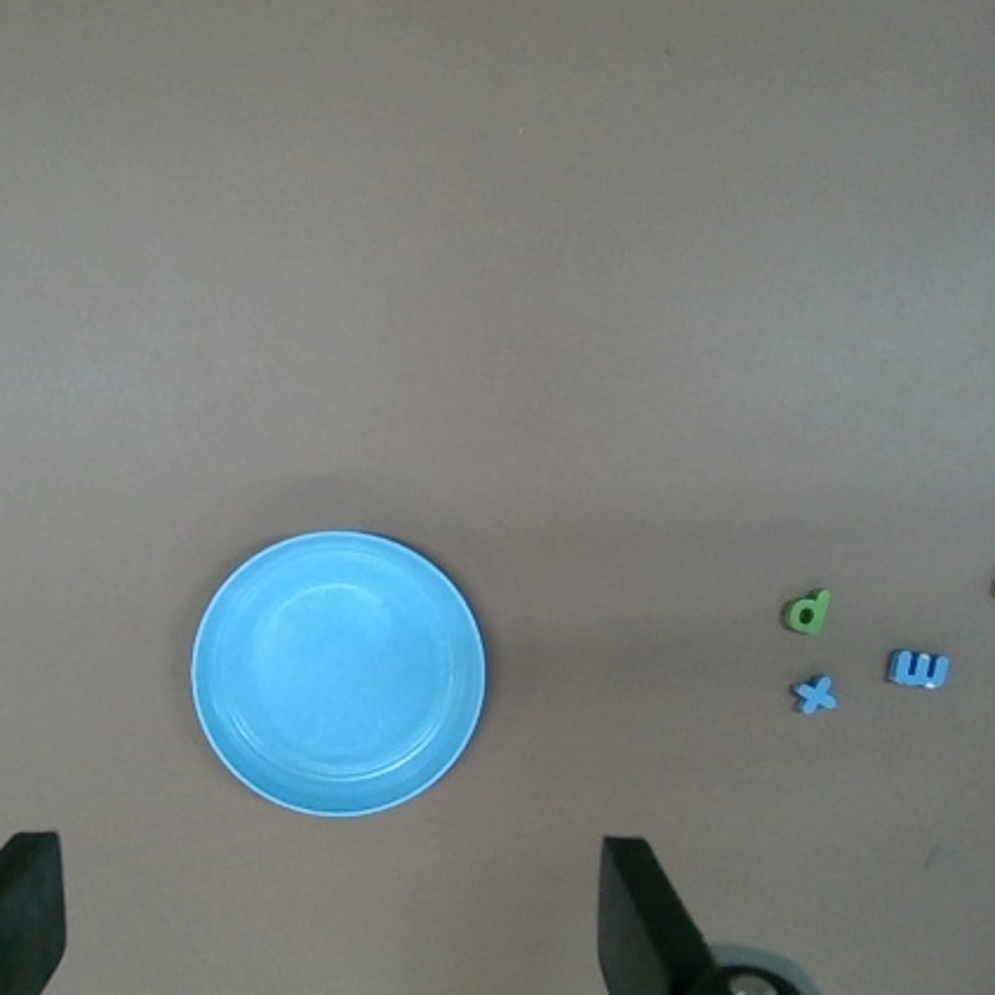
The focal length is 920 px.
Tell me the width of the blue plate at x=337, y=650 in the real world. I need it in cm. Tell me briefly.
The estimated width of the blue plate at x=337, y=650 is 19.9 cm.
